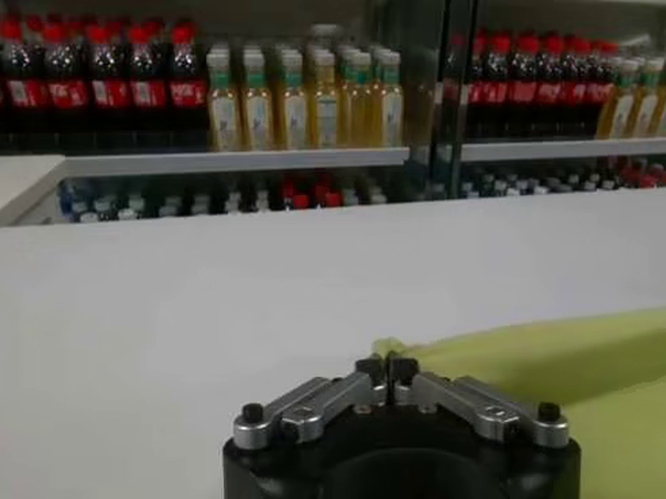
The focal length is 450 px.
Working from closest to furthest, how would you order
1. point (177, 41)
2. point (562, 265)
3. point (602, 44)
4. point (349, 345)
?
point (349, 345) < point (562, 265) < point (177, 41) < point (602, 44)

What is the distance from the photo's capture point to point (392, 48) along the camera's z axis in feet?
3.480

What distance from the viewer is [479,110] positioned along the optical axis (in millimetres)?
1038

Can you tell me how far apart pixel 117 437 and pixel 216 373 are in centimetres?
6.2

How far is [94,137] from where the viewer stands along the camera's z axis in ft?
2.986

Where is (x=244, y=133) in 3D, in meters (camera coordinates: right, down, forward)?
(-0.185, -0.245, 0.964)

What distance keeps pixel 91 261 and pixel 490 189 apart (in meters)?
1.042

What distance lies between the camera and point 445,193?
3.212 ft

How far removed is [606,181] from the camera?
4.167 ft

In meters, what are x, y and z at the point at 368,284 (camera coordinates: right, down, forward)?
(0.030, 0.029, 0.370)

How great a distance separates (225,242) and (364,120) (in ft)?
2.150

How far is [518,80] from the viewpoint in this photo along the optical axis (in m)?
1.026

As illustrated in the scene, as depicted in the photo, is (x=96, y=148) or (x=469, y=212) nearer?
(x=469, y=212)

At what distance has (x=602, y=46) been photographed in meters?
1.049

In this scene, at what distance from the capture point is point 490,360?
27.1 centimetres

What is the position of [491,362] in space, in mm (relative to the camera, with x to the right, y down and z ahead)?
(98, 70, 270)

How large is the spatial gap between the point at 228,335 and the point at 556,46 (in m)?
1.068

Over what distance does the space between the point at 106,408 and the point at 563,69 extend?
1155 millimetres

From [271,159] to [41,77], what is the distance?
1.434 ft

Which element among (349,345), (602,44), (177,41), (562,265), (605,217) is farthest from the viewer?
(602,44)

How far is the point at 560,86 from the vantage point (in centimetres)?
104.7

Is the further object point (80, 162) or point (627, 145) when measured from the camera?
point (627, 145)

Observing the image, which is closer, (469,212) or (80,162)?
(469,212)
